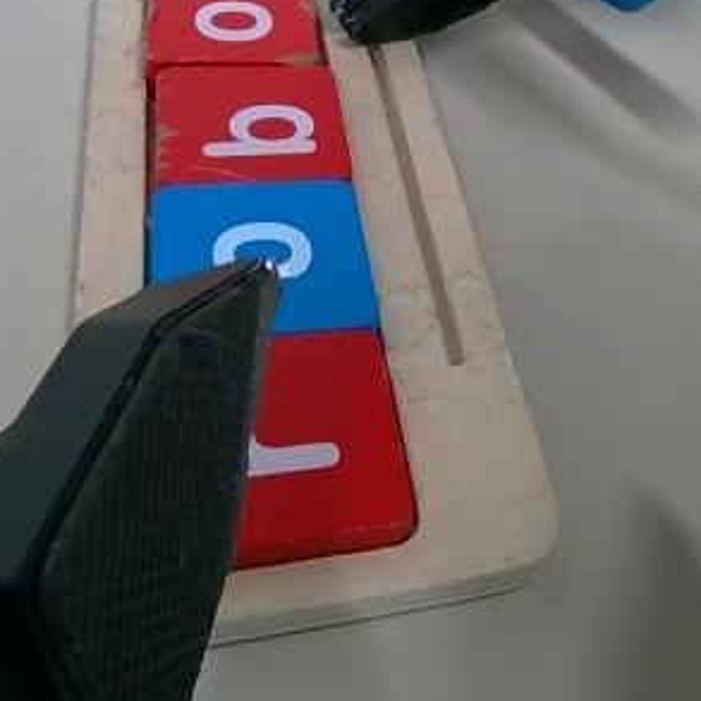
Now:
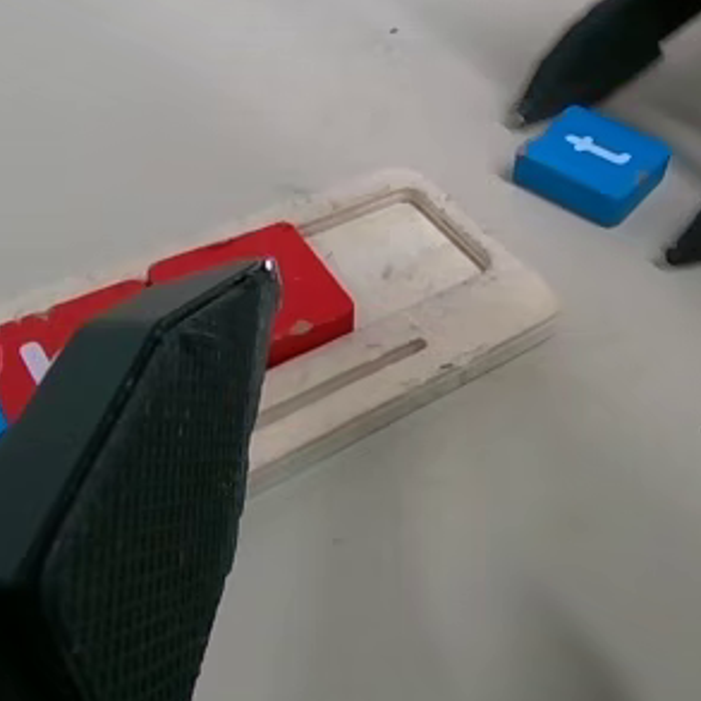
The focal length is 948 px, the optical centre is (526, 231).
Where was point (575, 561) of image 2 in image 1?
[597, 307]
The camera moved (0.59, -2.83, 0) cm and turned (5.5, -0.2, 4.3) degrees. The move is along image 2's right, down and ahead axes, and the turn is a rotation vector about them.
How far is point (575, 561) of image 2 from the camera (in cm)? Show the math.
In image 1: (597, 307)
Lens distortion: small
With the camera's turn undone = (597, 307) rotated by (-5.5, 0.2, -4.3) degrees = (610, 394)
Parallax in y = 394 - 561 = -167 px
Pixels from centre = 394 - 231 = 163 px
Depth = (focal length * move down - pixels from centre * move ahead) / parallax = (948 * (-2.83) - 163 * 0) / (-167) = (-2682.84 - 0) / (-167) = -2682.84 / (-167) = 16.1 cm
